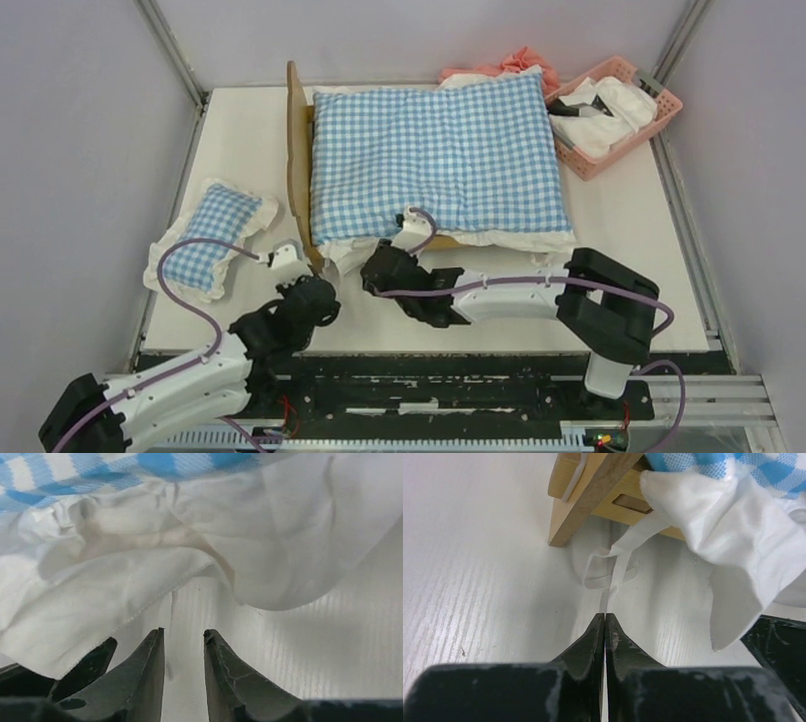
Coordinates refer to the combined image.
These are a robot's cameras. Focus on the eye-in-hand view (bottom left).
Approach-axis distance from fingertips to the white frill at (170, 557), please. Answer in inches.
0.4in.
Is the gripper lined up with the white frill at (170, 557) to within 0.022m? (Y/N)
N.
